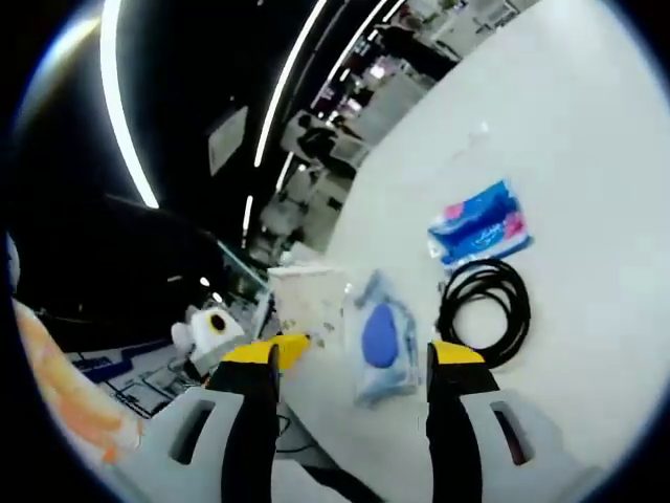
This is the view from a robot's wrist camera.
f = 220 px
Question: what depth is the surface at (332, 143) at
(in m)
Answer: 3.01

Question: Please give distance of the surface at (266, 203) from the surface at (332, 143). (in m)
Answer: 2.60

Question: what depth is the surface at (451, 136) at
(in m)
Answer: 0.42

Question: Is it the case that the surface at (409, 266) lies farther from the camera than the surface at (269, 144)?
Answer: Nope.

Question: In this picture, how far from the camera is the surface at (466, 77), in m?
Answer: 0.46

